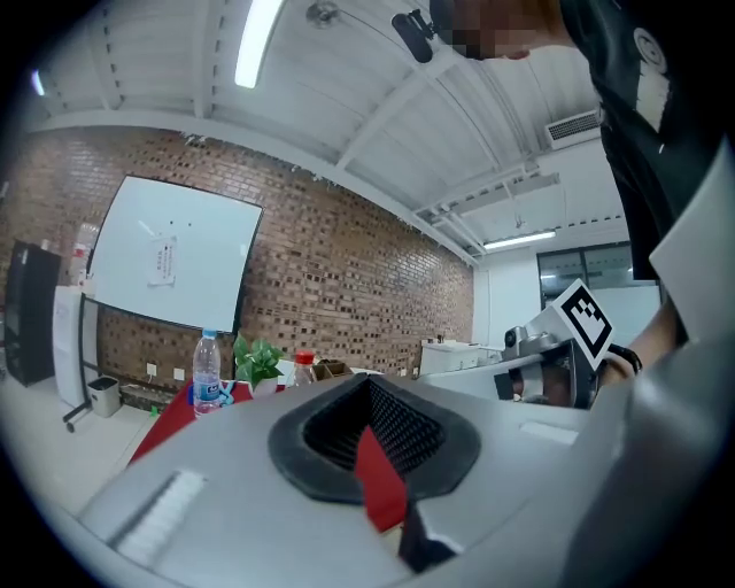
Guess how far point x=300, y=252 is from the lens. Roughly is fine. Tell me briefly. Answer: Close to 153 centimetres.
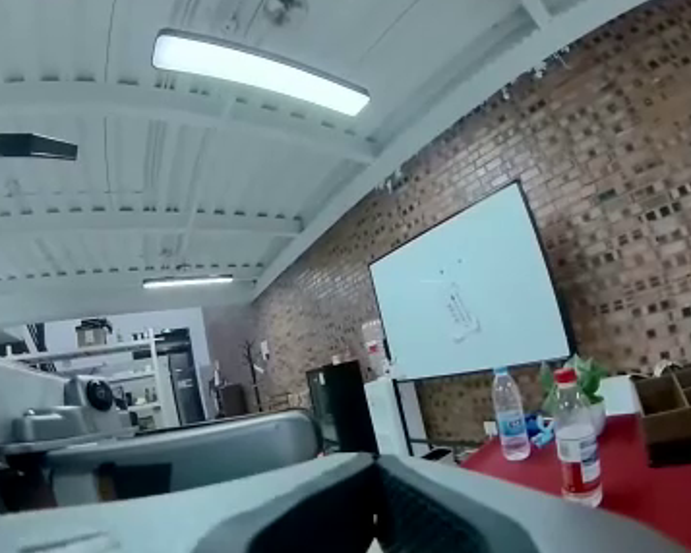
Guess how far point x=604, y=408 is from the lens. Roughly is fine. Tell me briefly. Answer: Close to 48 centimetres.
